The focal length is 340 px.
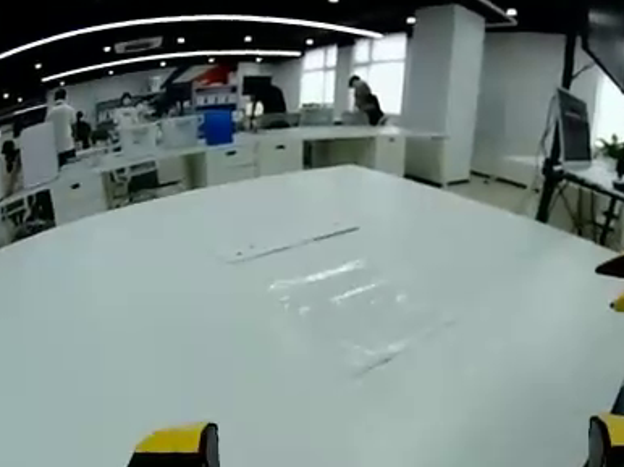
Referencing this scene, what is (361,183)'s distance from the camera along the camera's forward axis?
1.151 m

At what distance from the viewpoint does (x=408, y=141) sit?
4774 mm

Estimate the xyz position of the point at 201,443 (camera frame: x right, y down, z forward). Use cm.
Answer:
(-3.7, 6.0, 8.6)

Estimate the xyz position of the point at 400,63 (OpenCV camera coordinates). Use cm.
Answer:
(137.5, -303.5, 540.5)

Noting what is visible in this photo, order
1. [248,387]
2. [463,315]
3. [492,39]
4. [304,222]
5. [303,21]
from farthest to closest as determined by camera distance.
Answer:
[303,21] → [492,39] → [304,222] → [463,315] → [248,387]

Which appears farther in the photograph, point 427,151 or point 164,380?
point 427,151

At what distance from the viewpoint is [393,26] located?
5.361 metres

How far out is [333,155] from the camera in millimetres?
3859

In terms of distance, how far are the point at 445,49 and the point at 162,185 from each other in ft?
13.992

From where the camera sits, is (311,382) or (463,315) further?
(463,315)

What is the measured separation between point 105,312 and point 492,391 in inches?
21.50

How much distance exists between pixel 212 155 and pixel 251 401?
2.372m

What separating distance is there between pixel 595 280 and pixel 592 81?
4688 millimetres

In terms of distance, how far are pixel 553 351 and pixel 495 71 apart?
5.584m

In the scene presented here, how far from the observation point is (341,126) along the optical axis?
14.015 feet

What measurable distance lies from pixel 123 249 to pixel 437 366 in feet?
2.229

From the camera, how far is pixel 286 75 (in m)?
7.194

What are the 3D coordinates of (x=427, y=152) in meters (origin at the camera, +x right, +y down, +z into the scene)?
(1.595, -1.181, 4.606)

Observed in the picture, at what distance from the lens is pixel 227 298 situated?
495mm

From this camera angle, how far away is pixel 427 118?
468.6 centimetres

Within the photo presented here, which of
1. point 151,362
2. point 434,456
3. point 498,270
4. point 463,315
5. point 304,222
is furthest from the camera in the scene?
point 304,222

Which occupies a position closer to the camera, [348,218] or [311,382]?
[311,382]

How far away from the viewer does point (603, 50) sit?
0.626 metres
